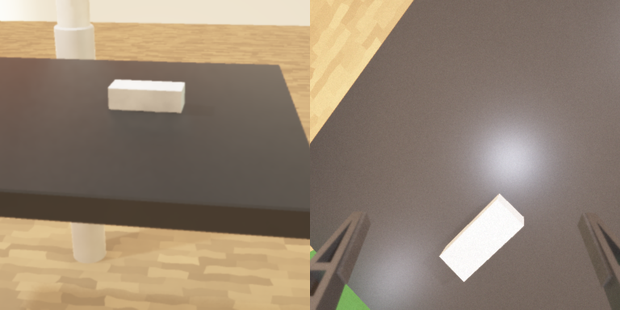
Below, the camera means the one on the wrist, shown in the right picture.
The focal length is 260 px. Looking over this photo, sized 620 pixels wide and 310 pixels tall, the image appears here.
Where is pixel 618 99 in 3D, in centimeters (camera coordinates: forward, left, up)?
(26.4, -15.9, 5.7)

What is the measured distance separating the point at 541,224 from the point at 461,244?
93mm

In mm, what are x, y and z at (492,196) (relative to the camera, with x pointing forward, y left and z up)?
(300, -33, -49)

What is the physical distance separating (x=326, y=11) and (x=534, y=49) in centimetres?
104.0

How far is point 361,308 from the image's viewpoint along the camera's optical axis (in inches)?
27.45

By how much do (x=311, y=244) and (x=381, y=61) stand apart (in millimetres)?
266

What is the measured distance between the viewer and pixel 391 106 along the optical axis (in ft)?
1.045

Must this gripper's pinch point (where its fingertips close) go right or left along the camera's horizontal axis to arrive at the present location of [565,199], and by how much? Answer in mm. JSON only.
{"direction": "right", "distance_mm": 108}

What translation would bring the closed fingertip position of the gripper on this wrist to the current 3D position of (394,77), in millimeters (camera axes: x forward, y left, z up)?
(207, 90, 122)

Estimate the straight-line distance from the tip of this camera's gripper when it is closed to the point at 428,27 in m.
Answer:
0.265

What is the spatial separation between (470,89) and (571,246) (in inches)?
8.30

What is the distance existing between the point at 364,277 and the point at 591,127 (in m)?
0.339

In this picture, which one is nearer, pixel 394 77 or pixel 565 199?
pixel 565 199

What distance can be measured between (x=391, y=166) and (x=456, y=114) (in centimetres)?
10.7

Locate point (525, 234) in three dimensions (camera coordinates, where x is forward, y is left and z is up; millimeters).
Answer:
(295, -69, -92)

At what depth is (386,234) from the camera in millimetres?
334

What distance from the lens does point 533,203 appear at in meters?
0.290

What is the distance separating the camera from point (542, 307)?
0.297 m

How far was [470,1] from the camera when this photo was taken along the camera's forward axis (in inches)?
11.36

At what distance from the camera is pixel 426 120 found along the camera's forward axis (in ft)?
1.018

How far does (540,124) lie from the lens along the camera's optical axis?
282mm

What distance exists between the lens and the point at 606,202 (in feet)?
0.898
